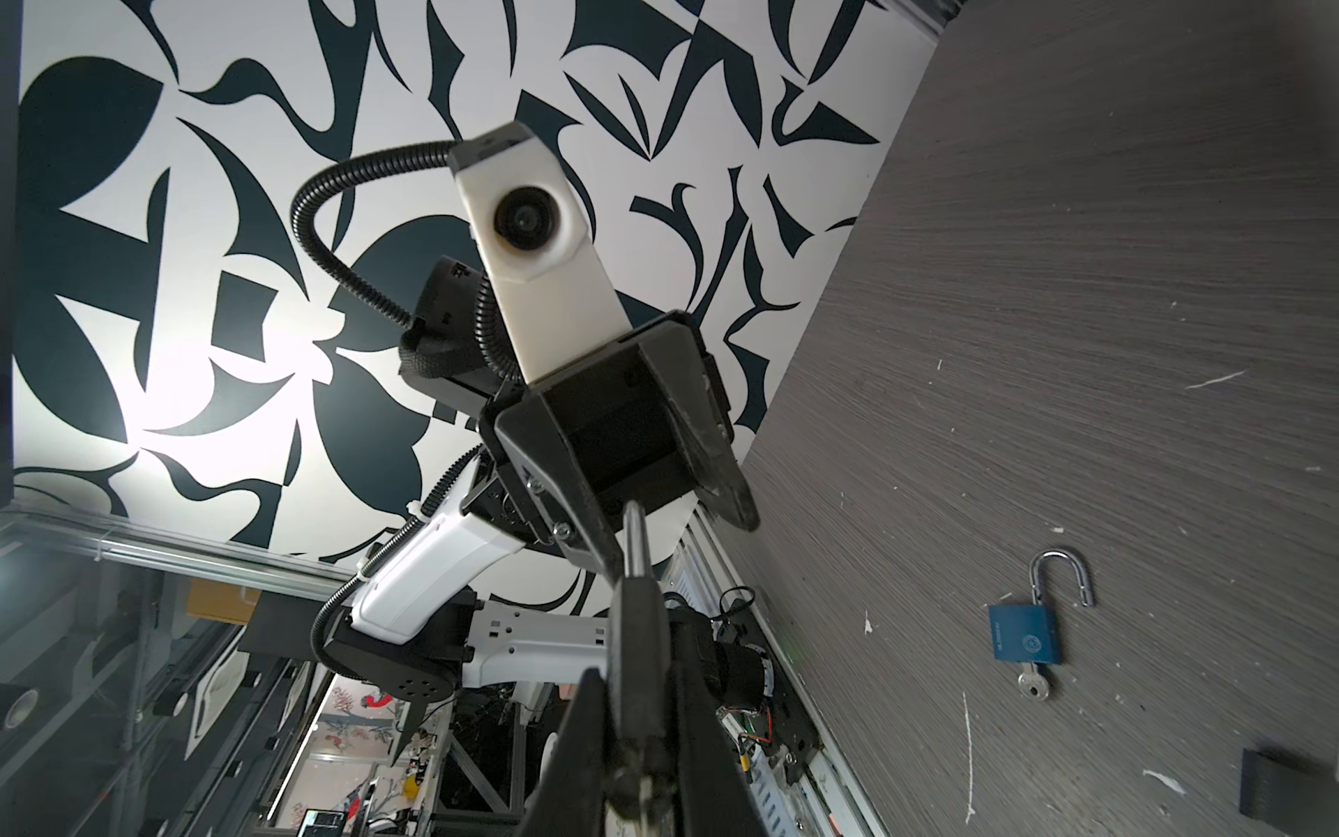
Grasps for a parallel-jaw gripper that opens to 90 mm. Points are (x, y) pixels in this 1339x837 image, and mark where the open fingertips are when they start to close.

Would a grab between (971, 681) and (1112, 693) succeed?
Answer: No

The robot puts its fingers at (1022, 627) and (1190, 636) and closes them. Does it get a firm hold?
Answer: No

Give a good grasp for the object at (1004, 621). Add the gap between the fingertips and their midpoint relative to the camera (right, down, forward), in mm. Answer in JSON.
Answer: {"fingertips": [[985, 633], [1077, 638]], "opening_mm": 58, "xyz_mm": [270, 137, 325]}

